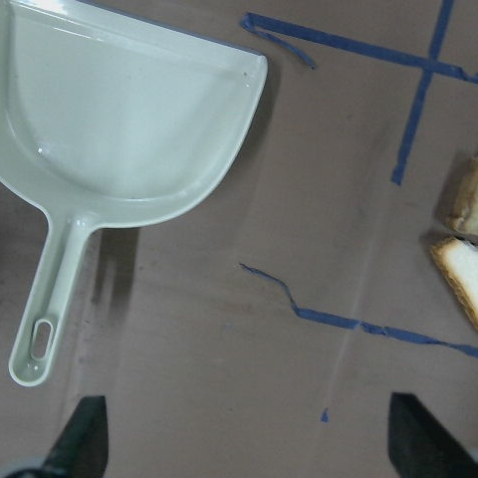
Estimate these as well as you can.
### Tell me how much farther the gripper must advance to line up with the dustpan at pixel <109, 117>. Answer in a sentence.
The gripper's remaining advance to be level with the dustpan at pixel <109, 117> is 0.258 metres.

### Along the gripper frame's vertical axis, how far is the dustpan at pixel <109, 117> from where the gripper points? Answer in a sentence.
In the gripper frame, the vertical correction needed to align with the dustpan at pixel <109, 117> is 0.136 metres up.

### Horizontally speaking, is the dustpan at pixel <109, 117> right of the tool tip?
no

